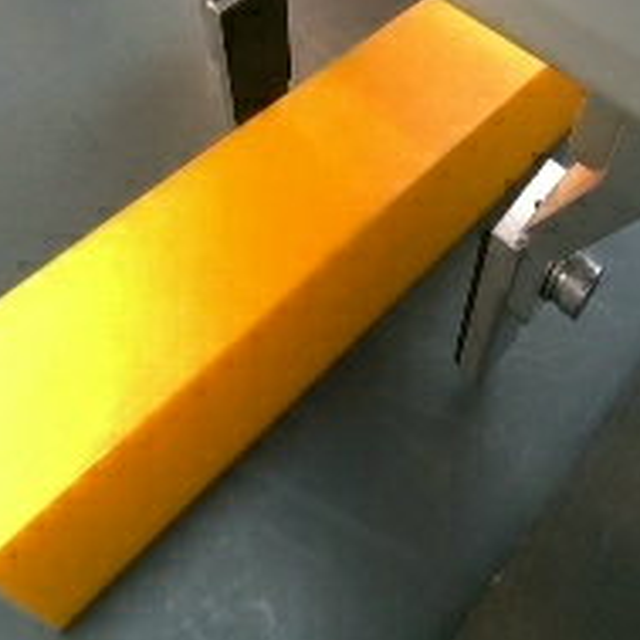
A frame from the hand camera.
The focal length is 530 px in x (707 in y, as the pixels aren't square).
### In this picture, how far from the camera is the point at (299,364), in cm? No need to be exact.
about 12cm

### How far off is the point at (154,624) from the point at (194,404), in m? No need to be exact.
about 0.04m

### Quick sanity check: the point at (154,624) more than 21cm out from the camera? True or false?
false

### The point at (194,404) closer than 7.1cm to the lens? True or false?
false

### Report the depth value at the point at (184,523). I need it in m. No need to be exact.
about 0.13m

